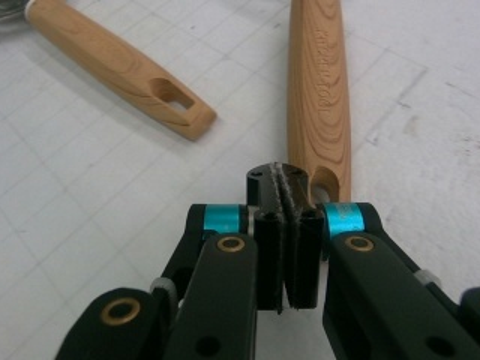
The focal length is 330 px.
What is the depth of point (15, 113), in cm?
15.7
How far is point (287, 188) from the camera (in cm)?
8.5
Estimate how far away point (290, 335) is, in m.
0.098
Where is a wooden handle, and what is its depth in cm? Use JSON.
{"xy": [123, 69], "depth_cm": 13.8}
